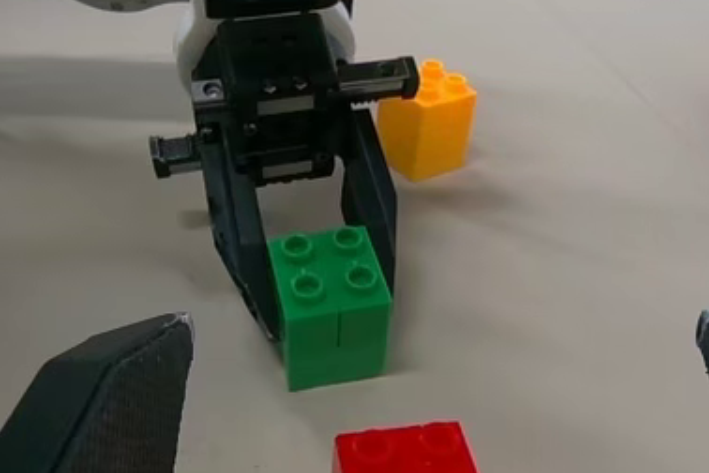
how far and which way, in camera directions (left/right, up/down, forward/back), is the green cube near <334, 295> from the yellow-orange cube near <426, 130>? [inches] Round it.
left by 1 inch, down by 3 inches and back by 4 inches

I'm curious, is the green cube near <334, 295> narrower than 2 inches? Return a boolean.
true

